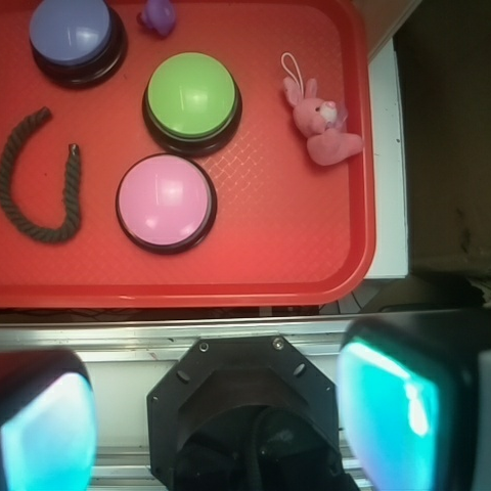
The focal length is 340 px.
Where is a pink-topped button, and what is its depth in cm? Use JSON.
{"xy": [164, 197], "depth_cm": 26.7}
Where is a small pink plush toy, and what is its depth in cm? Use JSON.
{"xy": [321, 125], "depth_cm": 27.6}
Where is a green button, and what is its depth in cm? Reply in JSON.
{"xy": [194, 94], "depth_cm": 26.7}
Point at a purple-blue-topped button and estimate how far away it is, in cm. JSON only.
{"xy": [75, 34], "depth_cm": 26.5}
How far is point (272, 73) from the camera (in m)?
0.300
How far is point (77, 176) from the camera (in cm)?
29.0
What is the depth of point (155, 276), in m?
0.291
